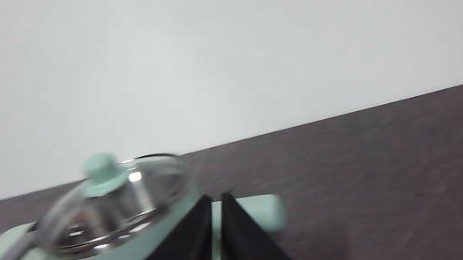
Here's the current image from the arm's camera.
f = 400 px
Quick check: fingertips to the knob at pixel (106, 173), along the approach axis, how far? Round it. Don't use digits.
twenty-three centimetres
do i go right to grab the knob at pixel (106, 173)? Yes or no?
no
